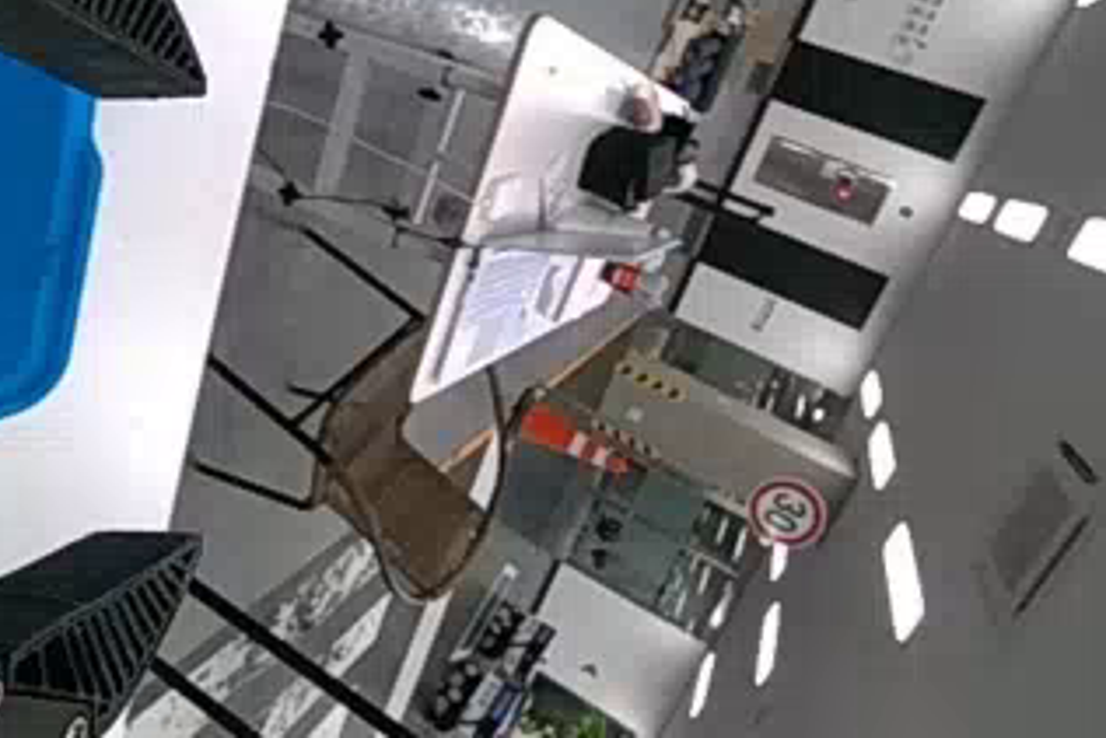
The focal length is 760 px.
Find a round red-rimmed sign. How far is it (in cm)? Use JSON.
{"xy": [785, 505], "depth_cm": 460.1}
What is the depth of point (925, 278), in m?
8.46
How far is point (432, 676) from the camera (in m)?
6.88
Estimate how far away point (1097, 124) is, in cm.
546.8
